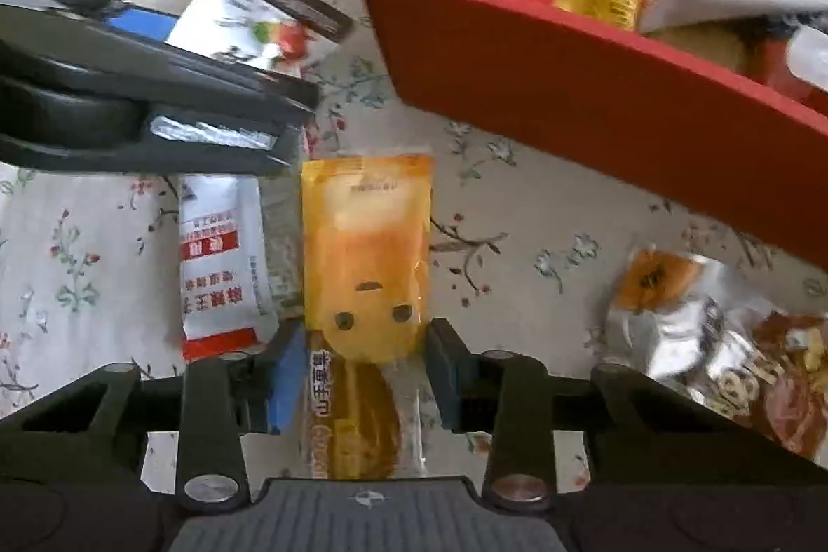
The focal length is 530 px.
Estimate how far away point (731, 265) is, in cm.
15.0
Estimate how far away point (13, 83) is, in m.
0.071
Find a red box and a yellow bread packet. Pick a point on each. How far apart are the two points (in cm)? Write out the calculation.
Red box: pixel (664, 119), depth ≈ 13.1 cm
Yellow bread packet: pixel (368, 208), depth ≈ 12.7 cm
Offset across the image ≈ 8.8 cm
Depth offset = 13.1 − 12.7 = 0.4 cm
Total distance = √(offset across the image² + depth offset²) = √(8.8² + 0.4²) = 8.8 cm
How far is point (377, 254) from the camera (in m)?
0.124
